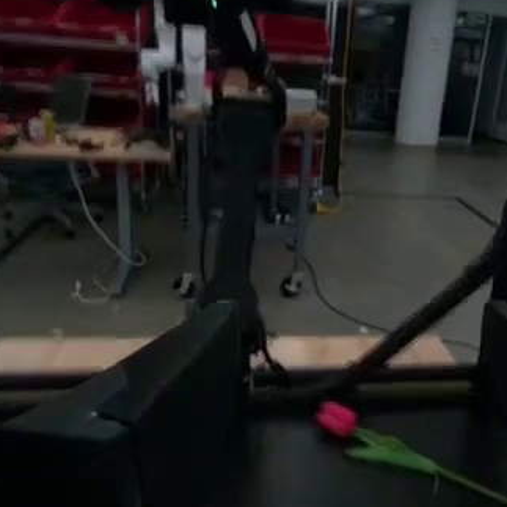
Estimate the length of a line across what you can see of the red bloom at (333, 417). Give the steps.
Real size ≈ 5.0 cm
Edge pixels: (319, 410), (356, 428)
Apparent size = √((356 − 319)² + (428 − 410)²) = 41 px
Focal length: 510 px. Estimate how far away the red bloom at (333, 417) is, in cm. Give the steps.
Depth = focal length × real size / apparent size = 510 × 5.0 / 41 = 62.2 cm
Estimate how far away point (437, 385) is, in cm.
72.4
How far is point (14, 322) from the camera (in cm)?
240.3
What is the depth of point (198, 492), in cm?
8.2
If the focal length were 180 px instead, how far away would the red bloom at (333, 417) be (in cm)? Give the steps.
Depth = focal length × real size / apparent size = 180 × 5.0 / 41 = 22.0 cm
